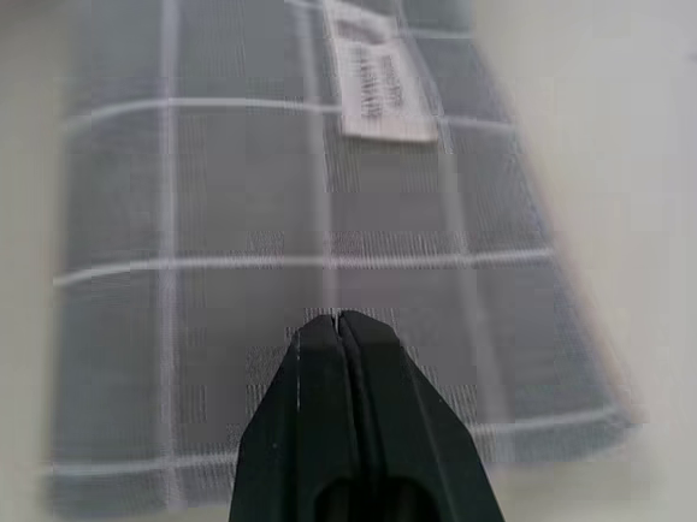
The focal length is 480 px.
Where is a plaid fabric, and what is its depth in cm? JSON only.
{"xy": [228, 217], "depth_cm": 10.9}
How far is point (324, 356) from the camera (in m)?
0.073
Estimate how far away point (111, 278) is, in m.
0.103
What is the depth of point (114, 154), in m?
0.113
